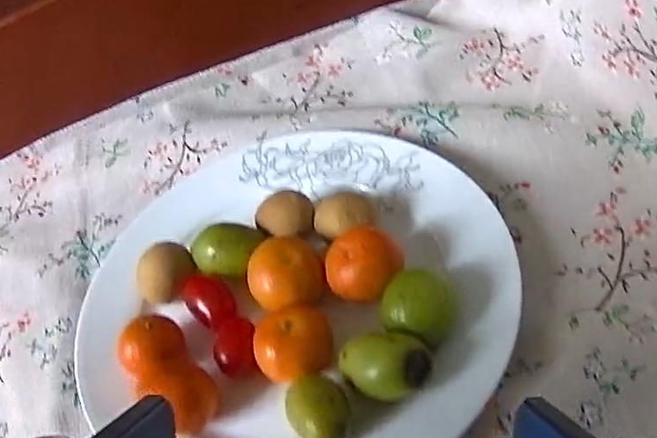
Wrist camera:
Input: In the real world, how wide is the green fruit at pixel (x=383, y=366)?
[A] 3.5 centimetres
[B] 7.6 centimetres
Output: A
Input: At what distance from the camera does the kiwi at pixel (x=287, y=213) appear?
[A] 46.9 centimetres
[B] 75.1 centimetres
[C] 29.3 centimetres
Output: C
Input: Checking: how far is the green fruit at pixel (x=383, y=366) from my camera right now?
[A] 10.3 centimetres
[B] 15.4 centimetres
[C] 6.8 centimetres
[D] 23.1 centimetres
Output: D
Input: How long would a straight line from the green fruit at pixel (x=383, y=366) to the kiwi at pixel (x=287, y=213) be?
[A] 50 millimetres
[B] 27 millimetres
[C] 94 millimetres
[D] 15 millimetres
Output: C
